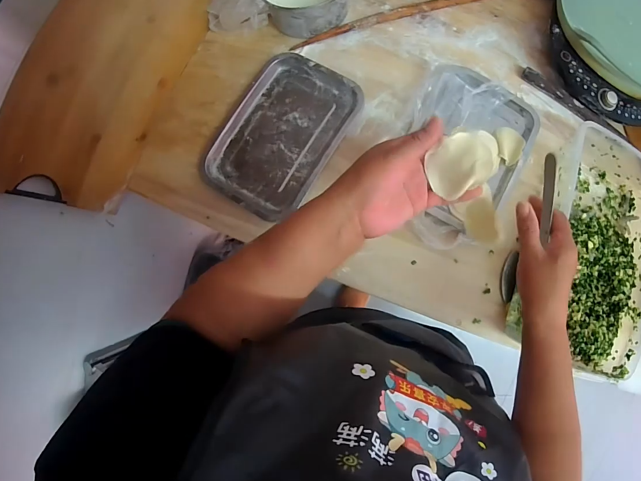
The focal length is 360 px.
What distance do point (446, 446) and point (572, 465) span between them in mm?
173

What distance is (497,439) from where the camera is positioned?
0.789ft

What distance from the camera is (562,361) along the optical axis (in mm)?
278

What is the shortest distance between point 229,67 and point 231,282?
16.58 inches

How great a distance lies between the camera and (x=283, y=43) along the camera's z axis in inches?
22.06

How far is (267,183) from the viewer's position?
550 millimetres

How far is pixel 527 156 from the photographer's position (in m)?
0.49

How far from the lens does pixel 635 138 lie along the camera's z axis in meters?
0.47

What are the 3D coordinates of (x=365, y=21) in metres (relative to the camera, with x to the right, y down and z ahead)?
(0.059, -0.381, 0.531)

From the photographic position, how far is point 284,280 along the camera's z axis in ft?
1.08

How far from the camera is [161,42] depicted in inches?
19.15

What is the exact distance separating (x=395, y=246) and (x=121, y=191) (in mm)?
492

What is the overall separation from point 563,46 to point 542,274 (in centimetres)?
44.2

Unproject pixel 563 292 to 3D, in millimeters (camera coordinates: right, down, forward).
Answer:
(240, 50, 291)

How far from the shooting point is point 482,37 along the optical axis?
52.5cm

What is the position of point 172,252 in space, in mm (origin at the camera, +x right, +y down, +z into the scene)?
(-405, 27, 905)
